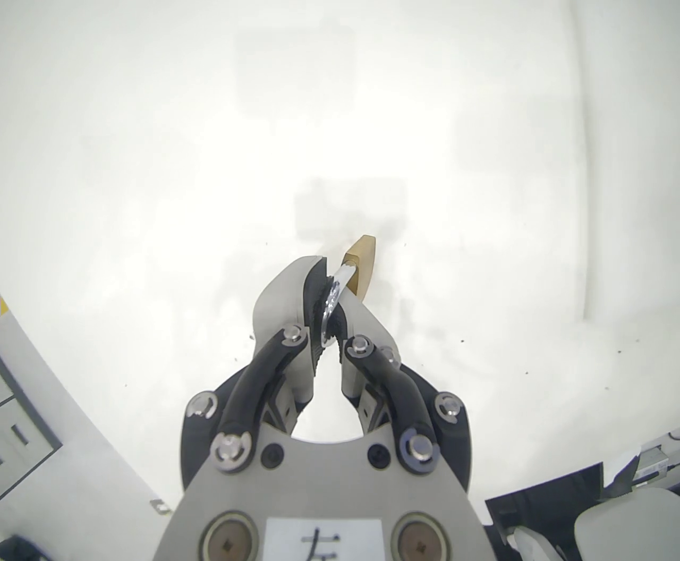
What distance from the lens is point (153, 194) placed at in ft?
0.545

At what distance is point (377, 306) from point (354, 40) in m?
0.159

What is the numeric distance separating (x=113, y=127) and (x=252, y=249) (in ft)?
0.393

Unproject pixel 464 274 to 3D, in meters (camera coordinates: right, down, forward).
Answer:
(0.088, -0.004, 0.166)

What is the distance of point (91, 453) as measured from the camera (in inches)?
43.32

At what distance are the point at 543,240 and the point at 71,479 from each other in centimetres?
220.4

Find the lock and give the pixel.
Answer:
[363,264]

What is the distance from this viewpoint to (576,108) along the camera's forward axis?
13.2 cm

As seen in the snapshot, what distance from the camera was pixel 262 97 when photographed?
145mm

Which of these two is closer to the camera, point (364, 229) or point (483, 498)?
point (364, 229)

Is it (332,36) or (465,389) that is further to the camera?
(465,389)

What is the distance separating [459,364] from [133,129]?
0.907 feet

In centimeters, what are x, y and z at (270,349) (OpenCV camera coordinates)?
(-2.0, 2.3, 8.3)

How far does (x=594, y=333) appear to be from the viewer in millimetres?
170

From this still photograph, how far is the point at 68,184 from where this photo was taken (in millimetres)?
167

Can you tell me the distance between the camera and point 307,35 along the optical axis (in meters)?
0.134

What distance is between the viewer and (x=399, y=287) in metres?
0.173

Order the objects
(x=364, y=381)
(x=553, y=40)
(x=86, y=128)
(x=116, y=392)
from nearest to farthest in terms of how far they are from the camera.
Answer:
(x=364, y=381) → (x=553, y=40) → (x=86, y=128) → (x=116, y=392)
